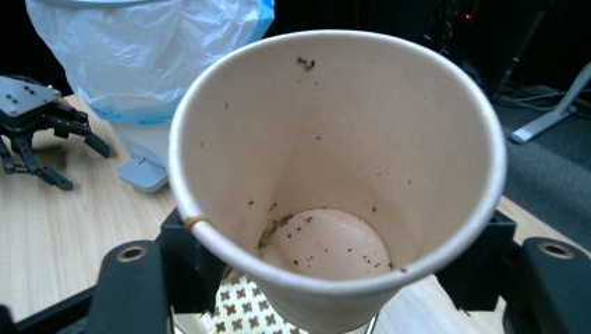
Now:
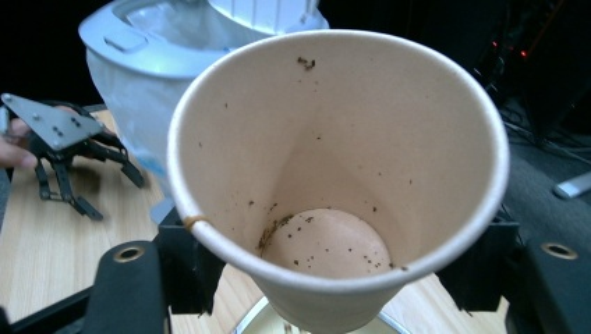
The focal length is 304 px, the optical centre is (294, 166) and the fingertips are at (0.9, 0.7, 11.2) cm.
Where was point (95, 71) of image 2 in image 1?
[36, 19]
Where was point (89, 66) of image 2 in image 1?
[30, 14]
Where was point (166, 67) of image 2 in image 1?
out of view
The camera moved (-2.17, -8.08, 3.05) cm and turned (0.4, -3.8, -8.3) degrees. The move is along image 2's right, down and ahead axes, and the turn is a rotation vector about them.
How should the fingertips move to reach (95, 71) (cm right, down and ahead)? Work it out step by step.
Same point in image 1: (36, 19)
Lens distortion: small
Without the rotation = (36, 19) rotated by (-0.4, 3.8, 8.3) degrees = (92, -4)
Disparity in y = -4 - 71 = -75 px
Pixels from centre = -4 - 166 = -170 px
Depth = (focal length * move down - pixels from centre * move ahead) / disparity = (304 * (-8.08) - (-170) * 3.05) / (-75) = (-2456.32 - (-518.5)) / (-75) = -1937.82 / (-75) = 25.8 cm
Right of the camera: about -17.1 cm
Down from the camera: about -8.2 cm
Offset = (right, down, depth) - fingertips = (-17.1, -8.2, 25.8) - (0.9, 0.7, 11.2) = (-18.0, -8.9, 14.6) cm
Between the fingers? no
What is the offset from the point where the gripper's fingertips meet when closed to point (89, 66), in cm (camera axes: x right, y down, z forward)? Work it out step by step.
Same point in image 1: (30, 14)
Lens distortion: small
Without the rotation = (30, 14) rotated by (-0.4, 3.8, 8.3) degrees = (87, -9)
Disparity in y = -9 - 66 = -75 px
Pixels from centre = -9 - 166 = -175 px
Depth = (focal length * move down - pixels from centre * move ahead) / disparity = (304 * (-8.08) - (-175) * 3.05) / (-75) = (-2456.32 - (-533.75)) / (-75) = -1922.57 / (-75) = 25.6 cm
Right of the camera: about -17.4 cm
Down from the camera: about -8.6 cm
Offset = (right, down, depth) - fingertips = (-17.4, -8.6, 25.6) - (0.9, 0.7, 11.2) = (-18.3, -9.3, 14.4) cm
Between the fingers? no
